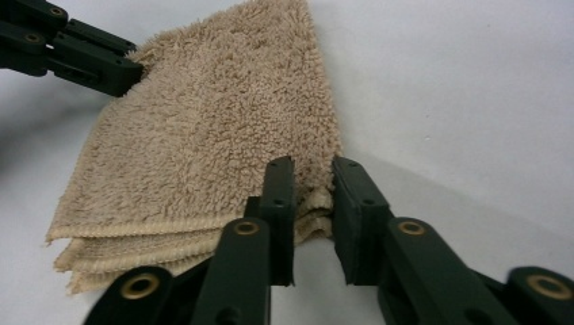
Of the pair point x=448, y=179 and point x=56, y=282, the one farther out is point x=56, y=282.
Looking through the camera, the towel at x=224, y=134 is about 0.116 metres away.
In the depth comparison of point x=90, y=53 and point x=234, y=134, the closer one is point x=234, y=134.
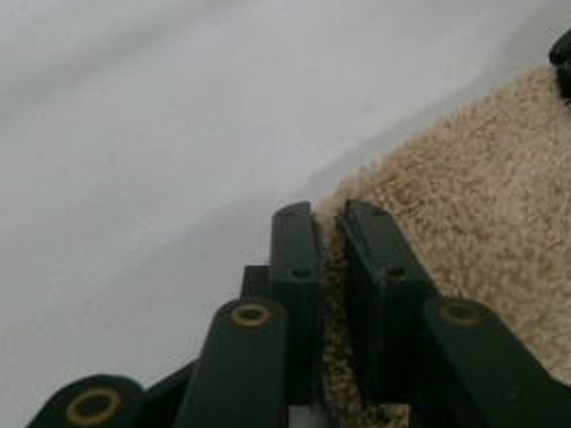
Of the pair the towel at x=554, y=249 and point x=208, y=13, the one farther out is point x=208, y=13.
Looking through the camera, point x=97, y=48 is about 0.130 metres away.
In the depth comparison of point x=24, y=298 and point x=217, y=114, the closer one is point x=24, y=298.
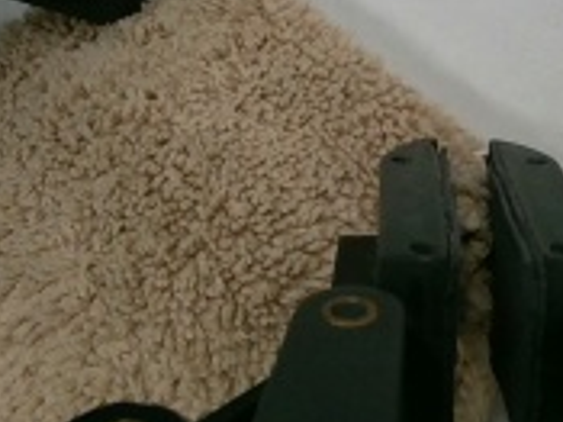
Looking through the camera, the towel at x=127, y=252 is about 0.111 metres away.
